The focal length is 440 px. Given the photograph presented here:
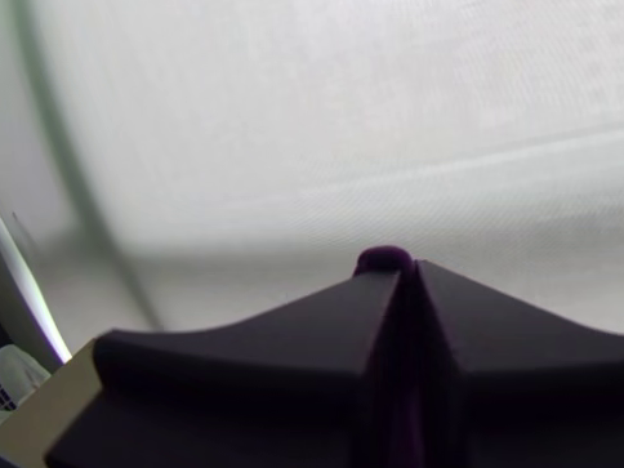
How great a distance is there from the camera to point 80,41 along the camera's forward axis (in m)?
0.56

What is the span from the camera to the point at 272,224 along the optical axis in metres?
0.55

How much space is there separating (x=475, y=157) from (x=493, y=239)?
9.1 cm

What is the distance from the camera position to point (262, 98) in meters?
0.46

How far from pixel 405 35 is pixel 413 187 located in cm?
15.2

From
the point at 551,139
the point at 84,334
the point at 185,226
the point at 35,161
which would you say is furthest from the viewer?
the point at 84,334

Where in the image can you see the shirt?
(386,258)

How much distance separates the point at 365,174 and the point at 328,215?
0.07 metres

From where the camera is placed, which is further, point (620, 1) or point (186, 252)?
point (186, 252)

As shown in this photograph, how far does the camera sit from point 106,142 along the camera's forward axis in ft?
2.04

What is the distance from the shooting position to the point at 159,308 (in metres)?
0.77

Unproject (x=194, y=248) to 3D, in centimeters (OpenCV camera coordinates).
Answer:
(-17.4, 2.5, 63.7)

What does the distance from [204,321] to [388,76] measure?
1.666 ft

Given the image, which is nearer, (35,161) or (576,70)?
(576,70)

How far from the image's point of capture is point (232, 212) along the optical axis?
56.4 centimetres

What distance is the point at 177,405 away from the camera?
0.05 m

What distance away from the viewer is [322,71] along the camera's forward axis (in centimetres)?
41.8

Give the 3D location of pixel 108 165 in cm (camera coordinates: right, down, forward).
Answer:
(-32.6, -9.2, 64.4)
